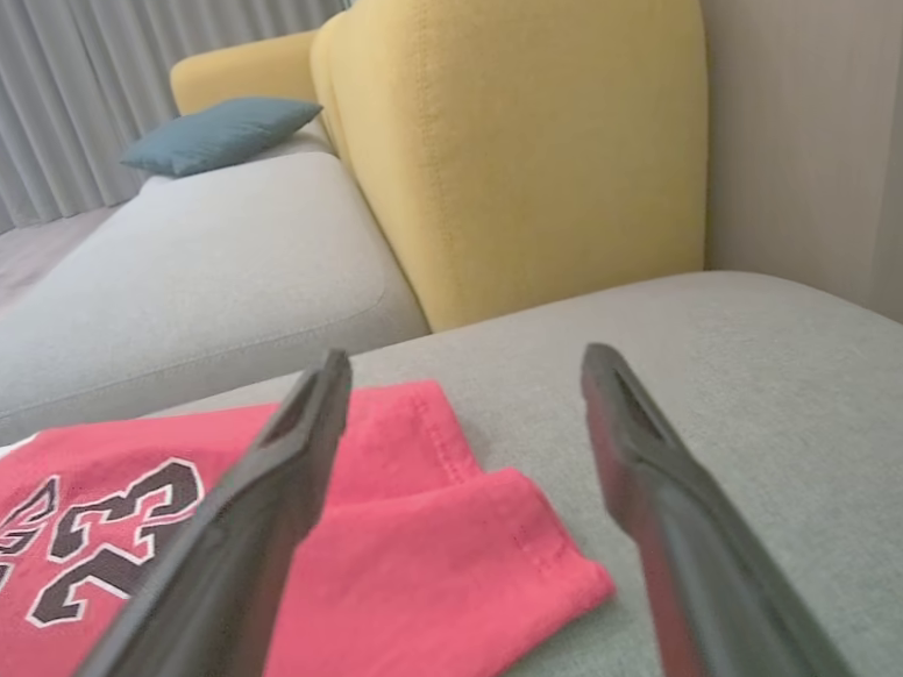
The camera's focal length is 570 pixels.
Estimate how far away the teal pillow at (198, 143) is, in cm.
161.8
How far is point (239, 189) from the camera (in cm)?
118.0
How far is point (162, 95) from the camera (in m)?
3.269
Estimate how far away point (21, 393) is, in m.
0.570
